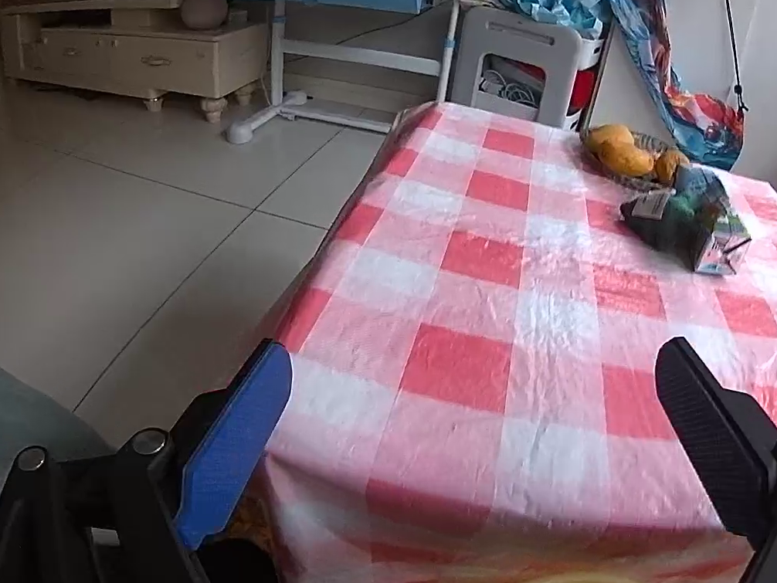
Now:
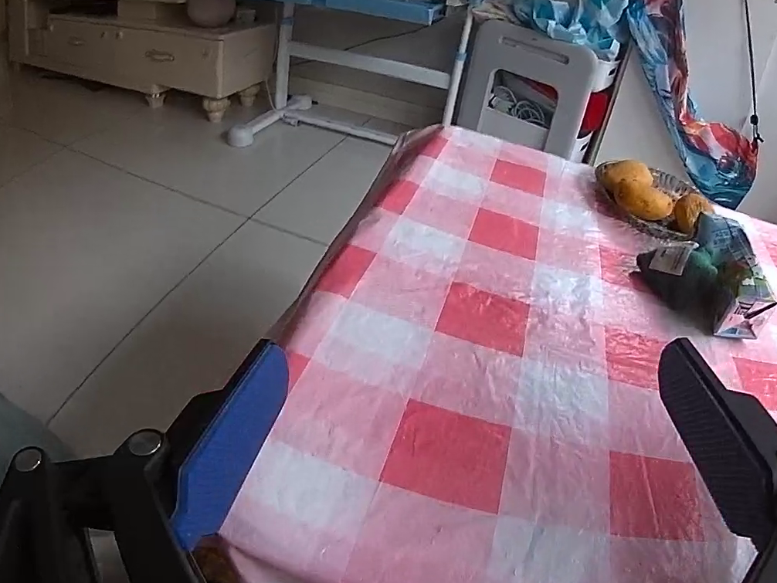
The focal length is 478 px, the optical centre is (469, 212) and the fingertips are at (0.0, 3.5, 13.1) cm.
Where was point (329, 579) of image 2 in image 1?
[358, 475]
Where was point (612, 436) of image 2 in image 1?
[603, 352]
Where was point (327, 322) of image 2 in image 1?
[344, 264]
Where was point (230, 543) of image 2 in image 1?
[267, 451]
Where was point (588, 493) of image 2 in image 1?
[585, 398]
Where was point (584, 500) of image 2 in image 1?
[581, 404]
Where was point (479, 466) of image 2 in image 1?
[485, 376]
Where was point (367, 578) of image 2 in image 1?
[392, 469]
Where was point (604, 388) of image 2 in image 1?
[594, 314]
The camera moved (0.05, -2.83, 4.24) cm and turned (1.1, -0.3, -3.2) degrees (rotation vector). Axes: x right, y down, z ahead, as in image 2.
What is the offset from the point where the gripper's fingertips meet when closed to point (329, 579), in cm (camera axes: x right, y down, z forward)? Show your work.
In image 1: (358, 475)
Lens distortion: too large to triangulate
Estimated depth ≈ 14.4 cm
Right of the camera ≈ -5.7 cm
Down from the camera ≈ 14.8 cm
From the fingertips = (right, down, depth) − fingertips = (-5.7, 14.8, 14.4) − (0.0, 3.5, 13.1) = (-5.7, 11.3, 1.3) cm
Would the fingertips close on that exact spot? no
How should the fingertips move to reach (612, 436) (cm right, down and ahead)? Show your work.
In image 1: (603, 352)
Lens distortion: too large to triangulate
Estimated depth ≈ 24.1 cm
Right of the camera ≈ 8.1 cm
Down from the camera ≈ 12.7 cm
From the fingertips = (right, down, depth) − fingertips = (8.1, 12.7, 24.1) − (0.0, 3.5, 13.1) = (8.1, 9.2, 11.0) cm
Would the fingertips close on that exact spot? no
